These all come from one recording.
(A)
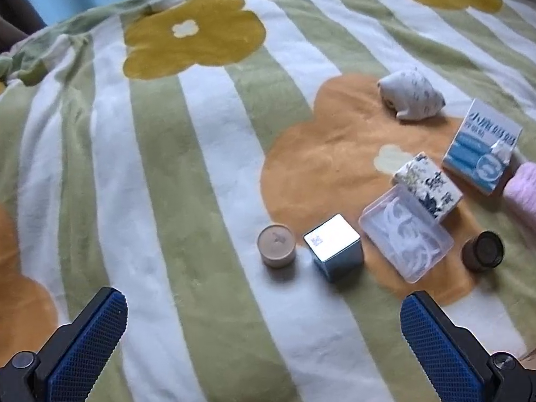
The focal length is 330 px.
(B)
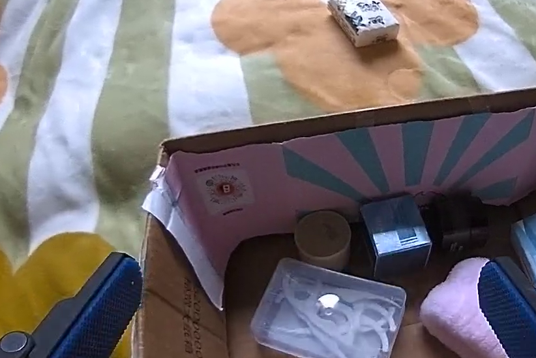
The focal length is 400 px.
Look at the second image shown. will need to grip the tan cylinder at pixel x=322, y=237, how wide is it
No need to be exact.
3 cm
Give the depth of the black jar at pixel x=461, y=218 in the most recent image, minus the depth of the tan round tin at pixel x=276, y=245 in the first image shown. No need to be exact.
-4 cm
